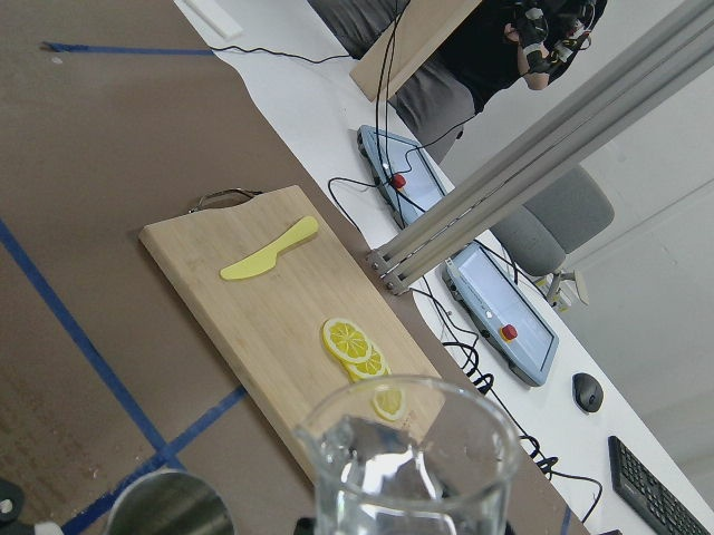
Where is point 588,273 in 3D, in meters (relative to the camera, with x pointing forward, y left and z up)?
(2.462, -1.098, -0.038)

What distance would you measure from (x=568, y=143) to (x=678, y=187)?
6.563 ft

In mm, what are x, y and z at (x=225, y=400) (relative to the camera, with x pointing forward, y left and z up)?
(441, 113, -115)

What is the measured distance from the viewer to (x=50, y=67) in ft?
1.69

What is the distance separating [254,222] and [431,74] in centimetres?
109.2

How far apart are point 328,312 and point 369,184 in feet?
1.74

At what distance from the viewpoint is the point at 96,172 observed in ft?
1.58

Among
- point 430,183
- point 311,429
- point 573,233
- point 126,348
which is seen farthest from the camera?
point 573,233

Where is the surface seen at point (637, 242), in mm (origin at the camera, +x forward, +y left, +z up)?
(2315, -1253, 105)

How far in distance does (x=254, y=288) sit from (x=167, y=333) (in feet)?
0.33

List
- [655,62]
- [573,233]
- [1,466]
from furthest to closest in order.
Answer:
[573,233]
[655,62]
[1,466]

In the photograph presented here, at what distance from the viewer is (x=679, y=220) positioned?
2206 millimetres

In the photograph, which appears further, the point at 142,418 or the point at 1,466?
the point at 142,418

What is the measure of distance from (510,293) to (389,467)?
1.05m

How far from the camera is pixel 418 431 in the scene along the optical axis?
13.3 centimetres

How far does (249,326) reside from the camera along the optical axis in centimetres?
48.0

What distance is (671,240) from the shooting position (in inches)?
88.48

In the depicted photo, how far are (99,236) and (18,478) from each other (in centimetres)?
20.5

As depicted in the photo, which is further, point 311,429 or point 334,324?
point 334,324

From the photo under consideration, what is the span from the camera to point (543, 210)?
203.3cm

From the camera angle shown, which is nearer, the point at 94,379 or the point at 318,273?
the point at 94,379

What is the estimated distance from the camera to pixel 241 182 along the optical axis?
0.61 metres

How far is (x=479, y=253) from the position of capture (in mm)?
1139
